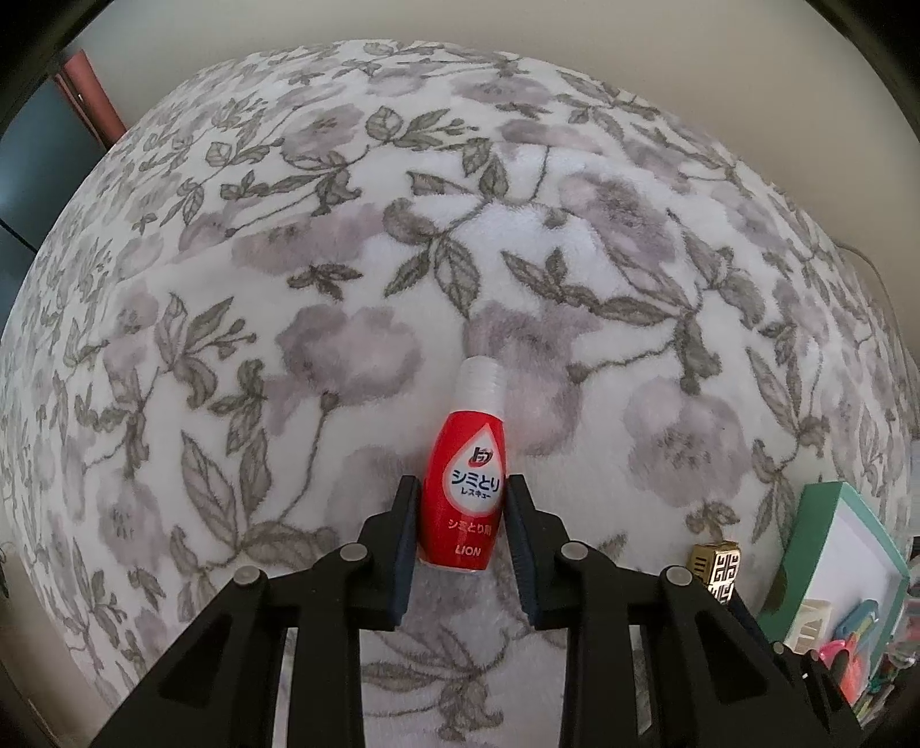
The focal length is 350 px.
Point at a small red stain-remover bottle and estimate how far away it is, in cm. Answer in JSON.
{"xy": [464, 479], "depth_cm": 11.0}
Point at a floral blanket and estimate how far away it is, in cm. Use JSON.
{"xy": [247, 317], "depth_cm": 14.8}
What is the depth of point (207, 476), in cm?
13.0
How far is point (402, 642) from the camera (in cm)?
11.6
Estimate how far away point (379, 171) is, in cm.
17.0
